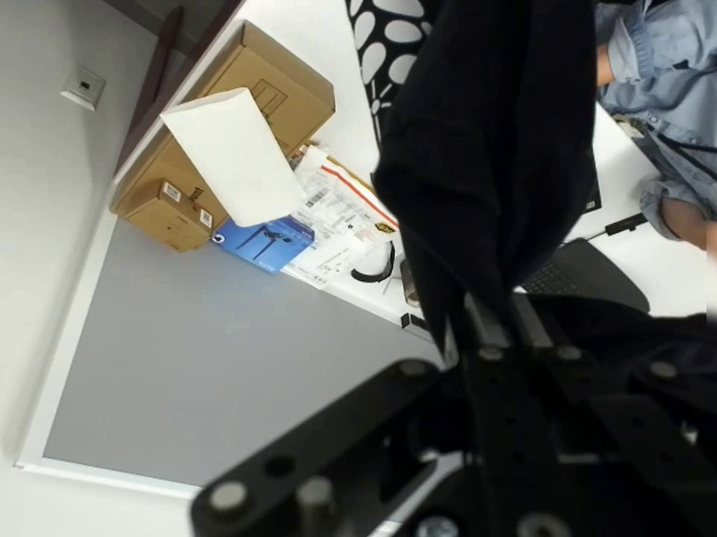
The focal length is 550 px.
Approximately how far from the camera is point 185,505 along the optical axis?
87.5cm

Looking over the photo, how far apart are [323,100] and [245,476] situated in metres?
0.854

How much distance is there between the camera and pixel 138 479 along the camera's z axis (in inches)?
33.16

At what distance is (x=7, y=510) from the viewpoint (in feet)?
2.409

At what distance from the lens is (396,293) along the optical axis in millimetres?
1373

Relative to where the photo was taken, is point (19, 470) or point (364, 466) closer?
point (364, 466)

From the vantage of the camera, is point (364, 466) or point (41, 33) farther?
point (41, 33)

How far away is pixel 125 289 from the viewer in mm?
992

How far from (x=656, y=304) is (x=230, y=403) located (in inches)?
47.02

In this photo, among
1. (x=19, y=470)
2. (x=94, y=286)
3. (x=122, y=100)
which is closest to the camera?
(x=19, y=470)

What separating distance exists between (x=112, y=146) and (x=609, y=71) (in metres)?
1.009

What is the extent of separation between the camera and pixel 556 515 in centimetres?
7.3

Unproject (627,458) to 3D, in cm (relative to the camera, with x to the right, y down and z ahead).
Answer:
(4.4, 3.1, 8.7)

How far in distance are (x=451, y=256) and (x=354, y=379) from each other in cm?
111.8

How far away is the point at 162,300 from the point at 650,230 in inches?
42.82

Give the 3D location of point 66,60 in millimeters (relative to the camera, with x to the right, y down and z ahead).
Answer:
(-646, -462, 1265)

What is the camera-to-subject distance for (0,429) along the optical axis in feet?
2.568

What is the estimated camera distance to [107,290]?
3.172 ft

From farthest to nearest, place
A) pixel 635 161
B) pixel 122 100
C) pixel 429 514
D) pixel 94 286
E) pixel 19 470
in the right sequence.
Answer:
pixel 122 100, pixel 635 161, pixel 94 286, pixel 19 470, pixel 429 514

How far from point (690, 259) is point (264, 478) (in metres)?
1.527

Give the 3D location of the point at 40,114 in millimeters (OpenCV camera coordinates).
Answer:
(-630, -307, 1137)

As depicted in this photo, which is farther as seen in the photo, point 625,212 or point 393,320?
point 393,320

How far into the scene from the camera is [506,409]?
0.100m
